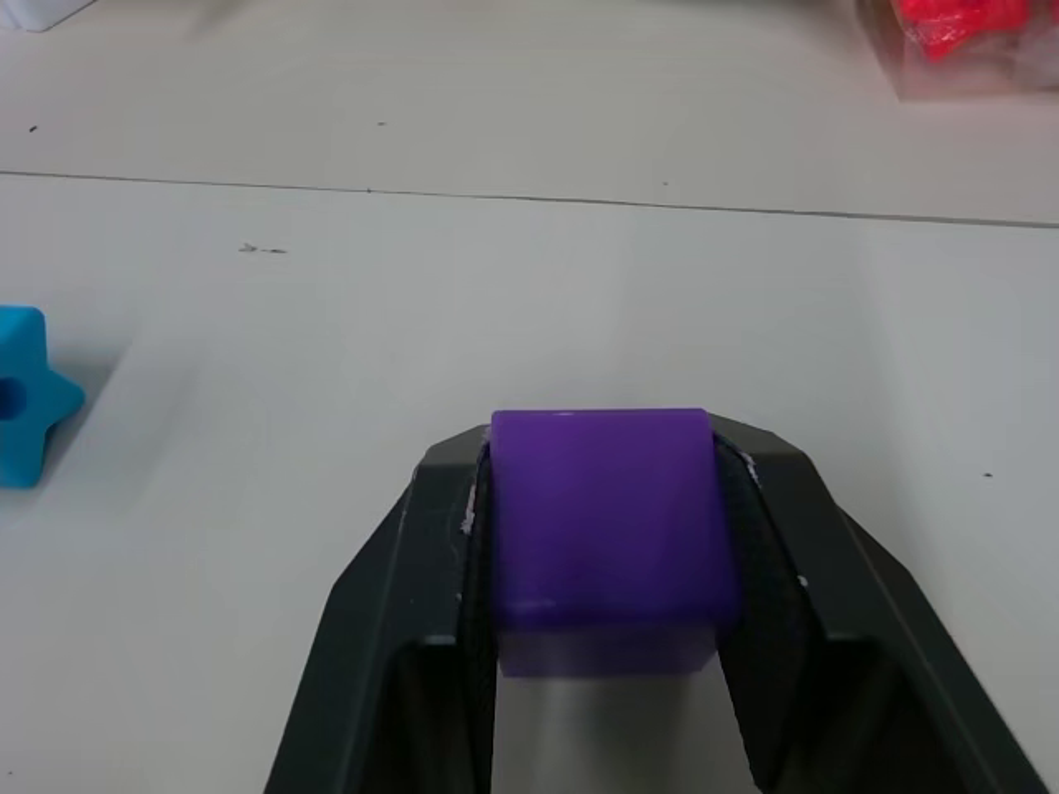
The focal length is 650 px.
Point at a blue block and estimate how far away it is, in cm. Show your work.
Pixel: (38, 397)
Opposite edges: (42, 313), (42, 468)
Apparent span = 468 - 313 = 155 px
Physical span: about 2.9 cm
Distance from the camera = focal length * physical span / apparent span = 650 * 2.9 / 155 = 12.2 cm
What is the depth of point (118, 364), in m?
0.130
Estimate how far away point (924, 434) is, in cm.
10.9
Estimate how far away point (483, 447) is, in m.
0.081
